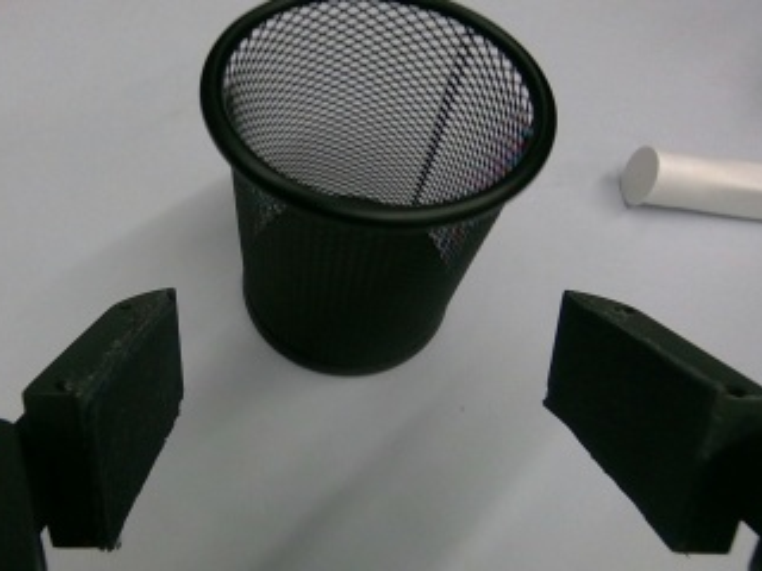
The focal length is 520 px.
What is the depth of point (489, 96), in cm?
15.4
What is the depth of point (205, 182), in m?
0.248
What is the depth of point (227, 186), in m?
0.247
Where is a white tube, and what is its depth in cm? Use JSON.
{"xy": [753, 191], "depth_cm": 23.1}
